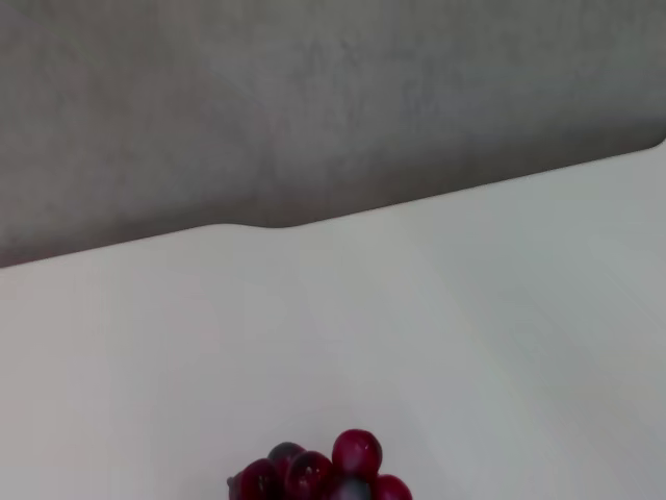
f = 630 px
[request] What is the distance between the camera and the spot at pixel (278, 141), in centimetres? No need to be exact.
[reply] 45
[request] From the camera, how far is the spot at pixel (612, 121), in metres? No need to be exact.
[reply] 0.52
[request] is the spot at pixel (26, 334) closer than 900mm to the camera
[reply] yes
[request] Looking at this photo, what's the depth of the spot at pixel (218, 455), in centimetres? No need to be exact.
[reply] 31
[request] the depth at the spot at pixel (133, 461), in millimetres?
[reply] 307
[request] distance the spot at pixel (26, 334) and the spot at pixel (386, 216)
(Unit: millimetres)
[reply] 250
